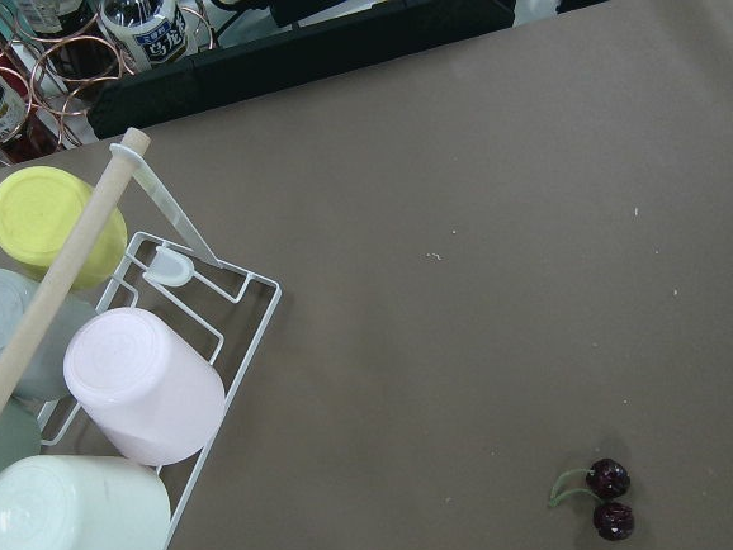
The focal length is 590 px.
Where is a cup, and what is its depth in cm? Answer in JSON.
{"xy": [154, 396], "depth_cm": 30.0}
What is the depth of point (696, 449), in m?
0.417
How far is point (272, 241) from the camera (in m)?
0.486
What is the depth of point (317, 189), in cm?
49.8
